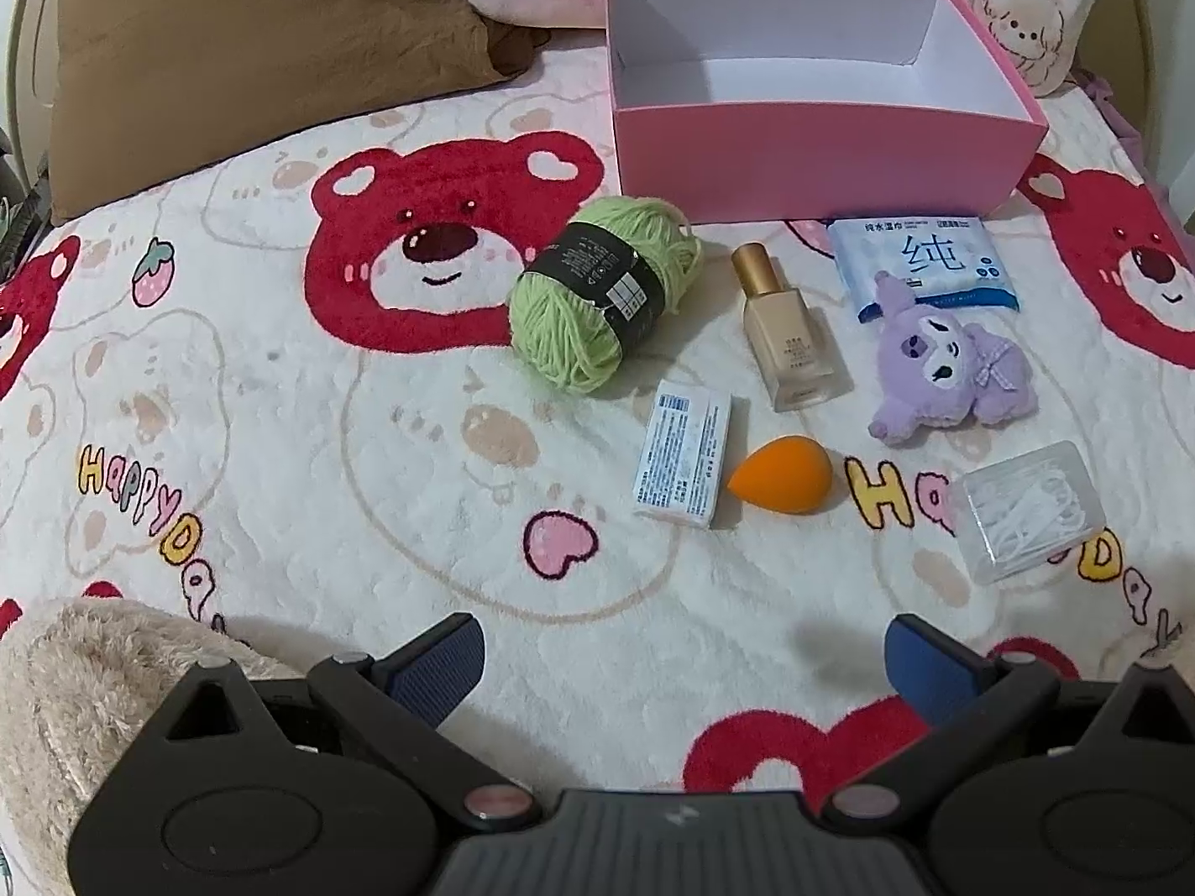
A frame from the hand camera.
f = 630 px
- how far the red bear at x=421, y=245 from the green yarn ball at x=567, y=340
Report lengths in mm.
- 177 mm
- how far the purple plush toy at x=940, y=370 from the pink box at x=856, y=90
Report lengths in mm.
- 300 mm
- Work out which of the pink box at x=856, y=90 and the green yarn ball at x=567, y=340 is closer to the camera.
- the green yarn ball
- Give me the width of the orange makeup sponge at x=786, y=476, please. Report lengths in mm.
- 46 mm
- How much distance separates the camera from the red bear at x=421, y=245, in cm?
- 39.8 cm
